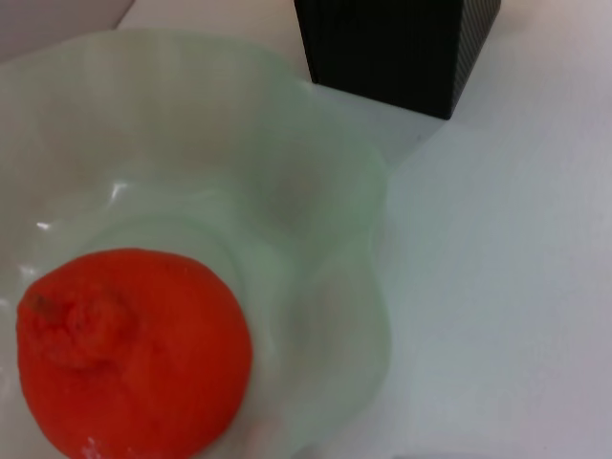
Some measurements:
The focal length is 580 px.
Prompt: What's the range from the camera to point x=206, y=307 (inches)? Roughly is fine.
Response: Estimated at 8 inches.

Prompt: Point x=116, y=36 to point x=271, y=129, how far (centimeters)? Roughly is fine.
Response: That's roughly 8 centimeters.

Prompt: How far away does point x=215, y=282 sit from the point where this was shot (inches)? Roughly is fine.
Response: Point x=215, y=282 sits about 9 inches away.

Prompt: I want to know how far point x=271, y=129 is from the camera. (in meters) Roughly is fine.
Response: Close to 0.24 meters.

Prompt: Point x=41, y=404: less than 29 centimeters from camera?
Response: yes

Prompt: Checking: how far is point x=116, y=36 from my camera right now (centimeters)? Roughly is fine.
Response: I'd estimate 25 centimeters.

